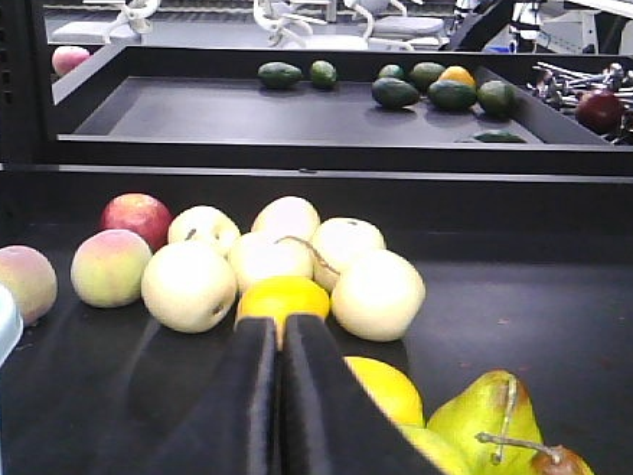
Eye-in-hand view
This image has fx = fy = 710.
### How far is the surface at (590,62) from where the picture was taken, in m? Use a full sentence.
The surface at (590,62) is at a depth of 1.632 m.

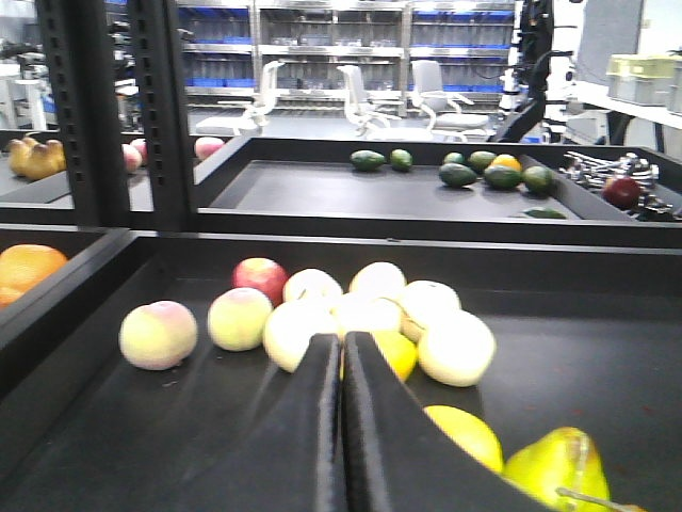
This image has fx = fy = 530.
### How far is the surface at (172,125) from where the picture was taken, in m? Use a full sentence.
The surface at (172,125) is at a depth of 0.802 m.

